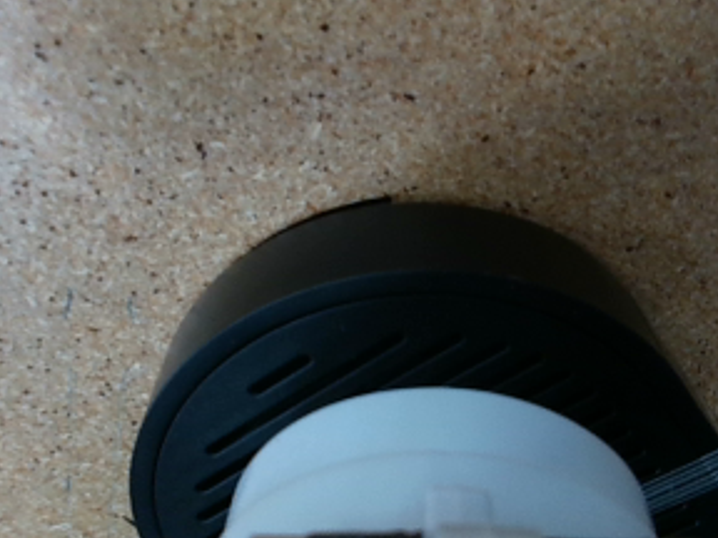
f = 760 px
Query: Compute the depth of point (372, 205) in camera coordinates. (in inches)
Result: It's roughly 6.2in from the lens.
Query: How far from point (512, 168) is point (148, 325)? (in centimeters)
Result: Just about 8.8cm.
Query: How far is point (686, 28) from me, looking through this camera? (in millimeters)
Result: Estimated at 140mm.
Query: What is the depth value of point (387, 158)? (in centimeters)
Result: It's roughly 15.3cm from the lens.
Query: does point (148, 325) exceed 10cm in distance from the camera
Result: yes
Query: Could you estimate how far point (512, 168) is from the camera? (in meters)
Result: It's 0.154m away.
